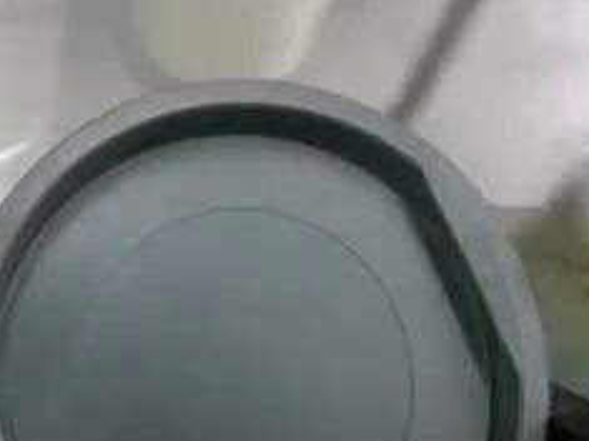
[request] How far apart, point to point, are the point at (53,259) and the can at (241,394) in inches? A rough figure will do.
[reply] 1 in
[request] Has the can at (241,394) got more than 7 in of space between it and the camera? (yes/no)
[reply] no
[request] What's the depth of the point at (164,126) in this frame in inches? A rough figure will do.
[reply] 4 in
